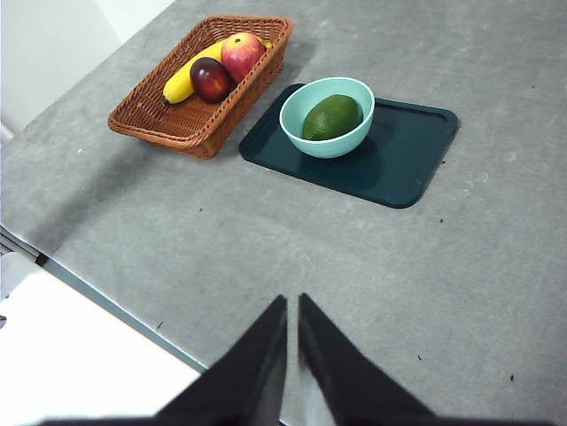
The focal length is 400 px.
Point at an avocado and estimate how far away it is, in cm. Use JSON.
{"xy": [330, 117], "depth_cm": 49.0}
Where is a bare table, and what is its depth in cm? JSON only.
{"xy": [495, 267], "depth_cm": 39.0}
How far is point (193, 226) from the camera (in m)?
0.513
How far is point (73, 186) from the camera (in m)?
0.621
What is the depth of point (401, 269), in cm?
41.2
